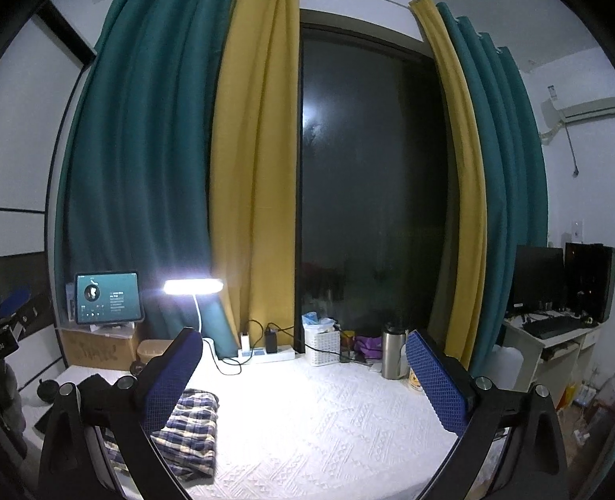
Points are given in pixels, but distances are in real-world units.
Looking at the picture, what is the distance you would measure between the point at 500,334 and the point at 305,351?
101.4cm

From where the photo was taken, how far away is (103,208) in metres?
0.611

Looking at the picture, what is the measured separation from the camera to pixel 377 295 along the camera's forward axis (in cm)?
90.6

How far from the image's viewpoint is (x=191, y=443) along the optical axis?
0.316 m

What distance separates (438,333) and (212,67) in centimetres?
128.1

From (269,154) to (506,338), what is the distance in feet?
4.486

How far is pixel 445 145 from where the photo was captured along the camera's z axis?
0.933 meters

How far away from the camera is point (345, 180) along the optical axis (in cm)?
86.6

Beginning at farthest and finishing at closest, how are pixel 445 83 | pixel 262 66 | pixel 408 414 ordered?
pixel 445 83 → pixel 262 66 → pixel 408 414

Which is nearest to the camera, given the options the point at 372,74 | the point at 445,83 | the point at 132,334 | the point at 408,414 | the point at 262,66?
the point at 408,414

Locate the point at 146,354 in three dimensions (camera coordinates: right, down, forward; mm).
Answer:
(-495, 313, 580)

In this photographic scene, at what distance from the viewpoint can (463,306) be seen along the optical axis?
0.746m

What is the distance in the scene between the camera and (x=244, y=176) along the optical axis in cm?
68.3

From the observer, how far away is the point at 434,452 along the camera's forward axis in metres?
0.298

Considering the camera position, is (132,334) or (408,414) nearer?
(408,414)

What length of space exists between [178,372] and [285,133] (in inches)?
27.62

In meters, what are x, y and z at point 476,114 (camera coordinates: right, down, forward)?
(0.686, -0.559, 0.703)

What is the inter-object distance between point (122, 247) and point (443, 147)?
137.0 cm

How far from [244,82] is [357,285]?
0.802 metres

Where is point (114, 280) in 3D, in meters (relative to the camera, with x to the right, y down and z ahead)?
(-0.627, 0.092, 0.607)

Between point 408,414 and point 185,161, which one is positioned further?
point 185,161

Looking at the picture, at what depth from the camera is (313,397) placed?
543 mm

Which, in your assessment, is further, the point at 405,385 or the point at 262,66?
the point at 262,66
